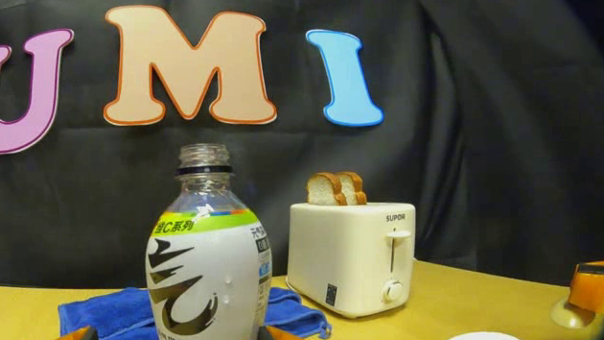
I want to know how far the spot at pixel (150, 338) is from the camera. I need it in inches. 8.6in
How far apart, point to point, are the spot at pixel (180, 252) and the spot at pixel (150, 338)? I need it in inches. 7.6in
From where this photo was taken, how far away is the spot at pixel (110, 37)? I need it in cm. 47.7cm
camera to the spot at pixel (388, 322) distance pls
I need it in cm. 34.4cm
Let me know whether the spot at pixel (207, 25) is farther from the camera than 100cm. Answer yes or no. no
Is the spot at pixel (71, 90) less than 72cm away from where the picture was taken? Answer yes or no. yes
